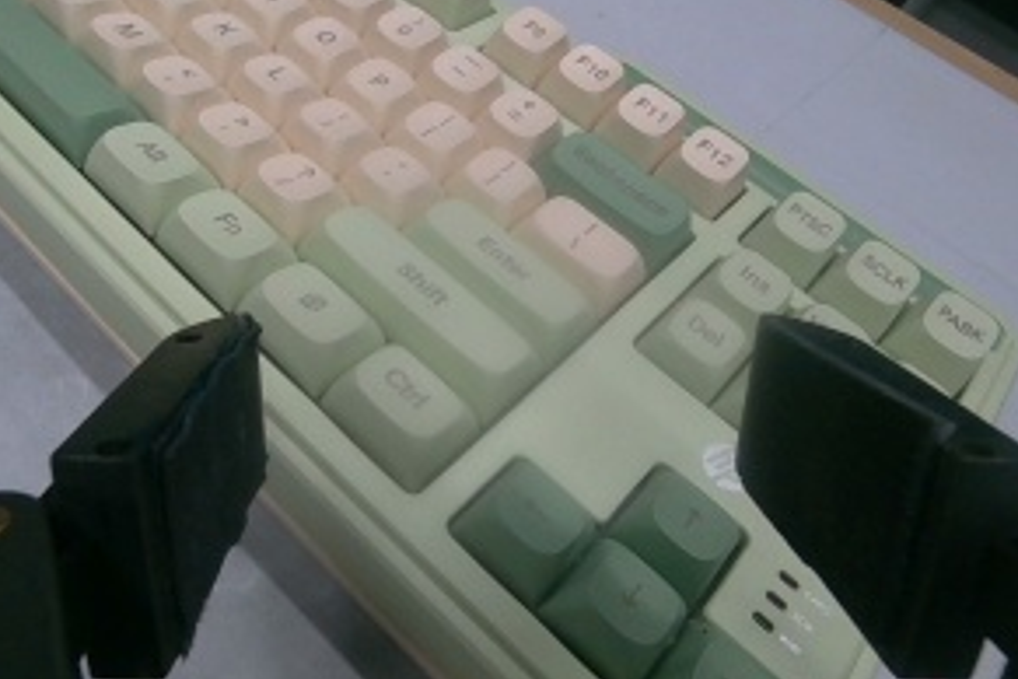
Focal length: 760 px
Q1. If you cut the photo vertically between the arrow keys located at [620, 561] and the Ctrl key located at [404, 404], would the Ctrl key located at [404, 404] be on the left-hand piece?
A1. Yes

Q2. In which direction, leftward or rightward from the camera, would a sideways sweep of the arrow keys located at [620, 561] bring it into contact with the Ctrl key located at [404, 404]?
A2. Leftward

